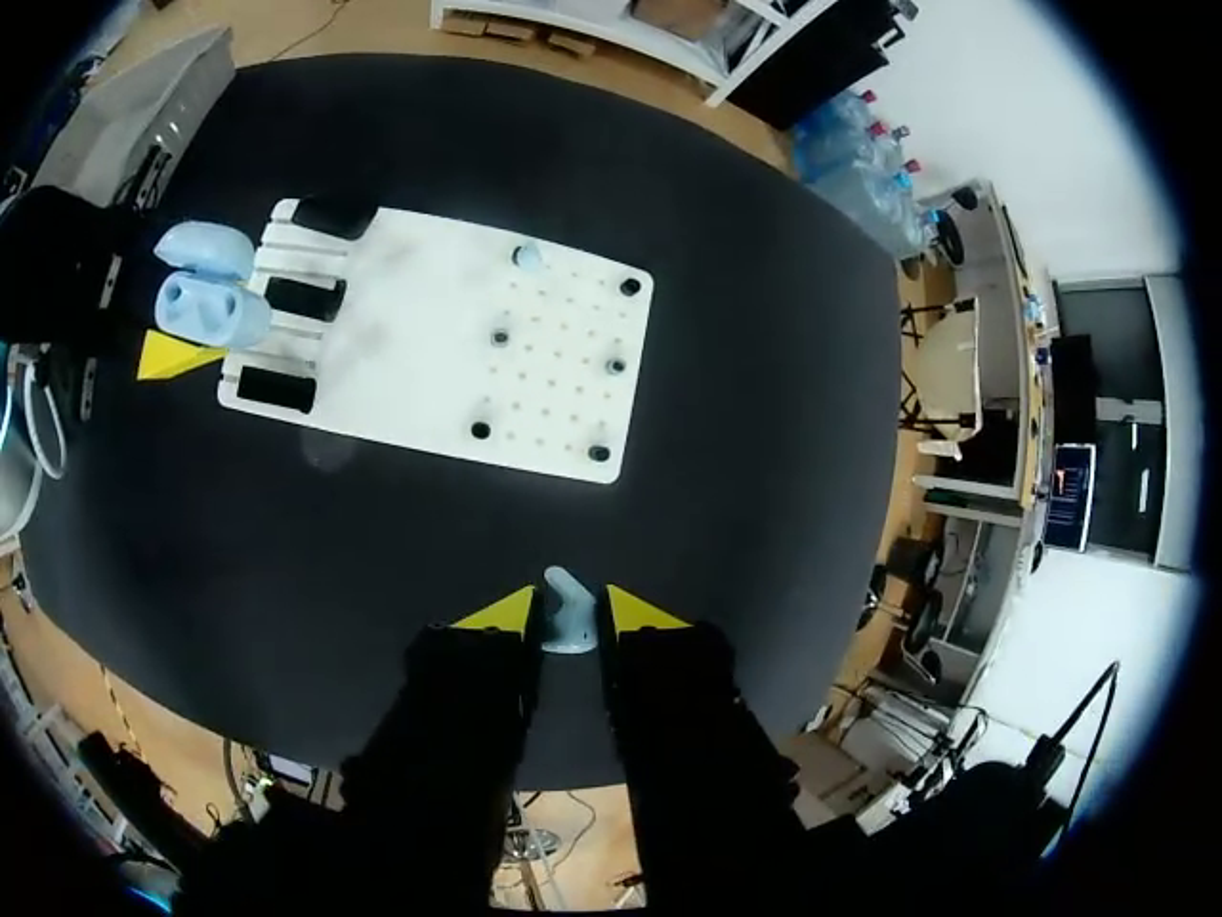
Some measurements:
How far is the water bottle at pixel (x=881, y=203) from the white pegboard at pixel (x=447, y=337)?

The distance is about 1.595 metres.

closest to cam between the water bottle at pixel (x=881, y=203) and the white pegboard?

Should be the white pegboard.

